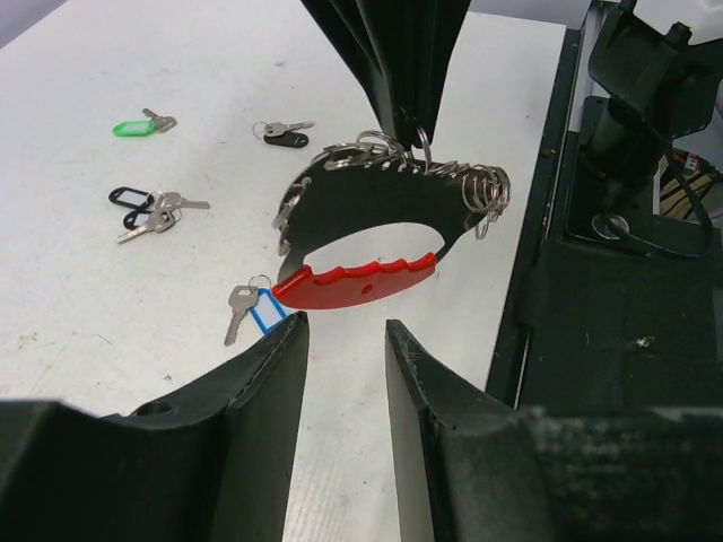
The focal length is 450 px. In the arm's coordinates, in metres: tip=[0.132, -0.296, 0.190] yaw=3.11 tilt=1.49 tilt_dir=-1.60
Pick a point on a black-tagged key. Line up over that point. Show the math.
Black-tagged key: at (131, 198)
Where the gripper would land: (362, 453)
Error right in the image: about -0.225 m
Error up in the image: about 0.229 m
Image right, in the arm's axes = (cos(yaw), sin(yaw)) = (cos(3.11), sin(3.11)) = (-1.000, 0.032)
Image up, in the arm's axes = (-sin(yaw), cos(yaw)) = (-0.032, -1.000)
Move = error right * image right + error up * image up = -0.225 * (-1.000, 0.032) + 0.229 * (-0.032, -1.000) = (0.218, -0.236) m
Goal = tip + move = (0.132, -0.296) + (0.218, -0.236) = (0.350, -0.532) m
Length of the move = sqrt(0.218^2 + (-0.236)^2) = 0.321 m
Already lined up (within 0.02 m)? 0.321 >= 0.02, so no
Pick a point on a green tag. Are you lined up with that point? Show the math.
Green tag: at (137, 129)
Where the gripper would land: (362, 453)
Error right in the image: about -0.248 m
Error up in the image: about 0.328 m
Image right, in the arm's axes = (cos(yaw), sin(yaw)) = (cos(3.11), sin(3.11)) = (-1.000, 0.032)
Image up, in the arm's axes = (-sin(yaw), cos(yaw)) = (-0.032, -1.000)
Move = error right * image right + error up * image up = -0.248 * (-1.000, 0.032) + 0.328 * (-0.032, -1.000) = (0.238, -0.336) m
Goal = tip + move = (0.132, -0.296) + (0.238, -0.336) = (0.370, -0.632) m
Length of the move = sqrt(0.238^2 + (-0.336)^2) = 0.412 m
Lined up (within 0.02 m)? 0.412 >= 0.02, so no
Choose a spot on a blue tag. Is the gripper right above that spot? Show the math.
Blue tag: at (267, 313)
Where the gripper would land: (362, 453)
Error right in the image: about -0.076 m
Error up in the image: about 0.104 m
Image right, in the arm's axes = (cos(yaw), sin(yaw)) = (cos(3.11), sin(3.11)) = (-1.000, 0.032)
Image up, in the arm's axes = (-sin(yaw), cos(yaw)) = (-0.032, -1.000)
Move = error right * image right + error up * image up = -0.076 * (-1.000, 0.032) + 0.104 * (-0.032, -1.000) = (0.073, -0.106) m
Goal = tip + move = (0.132, -0.296) + (0.073, -0.106) = (0.205, -0.402) m
Length of the move = sqrt(0.073^2 + (-0.106)^2) = 0.129 m
Lined up (within 0.02 m)? 0.129 >= 0.02, so no
